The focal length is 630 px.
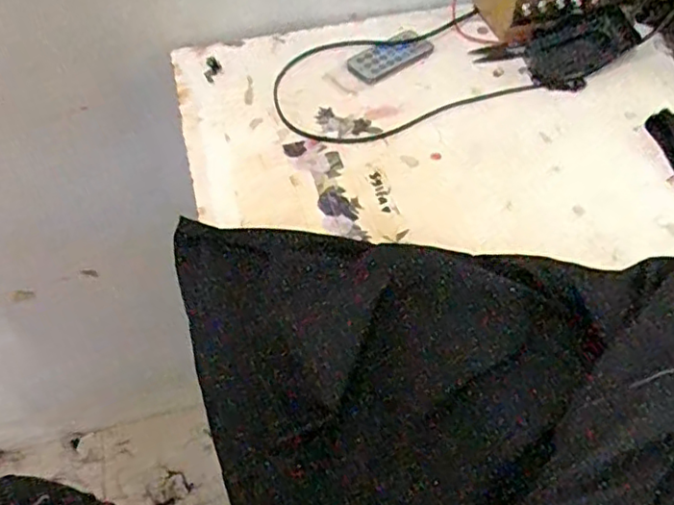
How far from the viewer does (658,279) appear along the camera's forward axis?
405 millimetres

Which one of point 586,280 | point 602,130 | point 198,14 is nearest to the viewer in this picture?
point 586,280

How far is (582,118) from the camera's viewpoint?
0.55 m

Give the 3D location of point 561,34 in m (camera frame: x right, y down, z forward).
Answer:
(0.208, -0.202, 0.591)

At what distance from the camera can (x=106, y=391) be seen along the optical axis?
933 millimetres

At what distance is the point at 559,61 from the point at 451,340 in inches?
12.22

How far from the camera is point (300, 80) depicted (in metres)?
0.58

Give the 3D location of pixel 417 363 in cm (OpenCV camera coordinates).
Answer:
(5.4, 7.4, 42.2)

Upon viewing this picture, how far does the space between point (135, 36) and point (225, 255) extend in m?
0.28

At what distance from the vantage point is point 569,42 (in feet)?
1.93

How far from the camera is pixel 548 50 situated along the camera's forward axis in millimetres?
587

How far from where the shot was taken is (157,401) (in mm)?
958

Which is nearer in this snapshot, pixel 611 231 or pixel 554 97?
pixel 611 231

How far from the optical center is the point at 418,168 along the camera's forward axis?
526mm

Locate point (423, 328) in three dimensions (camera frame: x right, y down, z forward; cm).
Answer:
(5.8, 5.1, 42.4)

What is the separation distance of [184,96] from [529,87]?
1.020 feet

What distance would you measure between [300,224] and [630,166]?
0.27m

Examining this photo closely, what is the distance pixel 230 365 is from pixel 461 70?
0.34m

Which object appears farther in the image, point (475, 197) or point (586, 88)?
point (586, 88)

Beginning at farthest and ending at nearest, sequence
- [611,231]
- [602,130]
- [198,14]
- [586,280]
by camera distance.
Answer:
[198,14] > [602,130] > [611,231] > [586,280]

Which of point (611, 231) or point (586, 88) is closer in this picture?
point (611, 231)

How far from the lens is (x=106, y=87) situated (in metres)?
0.67

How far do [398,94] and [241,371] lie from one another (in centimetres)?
28.9
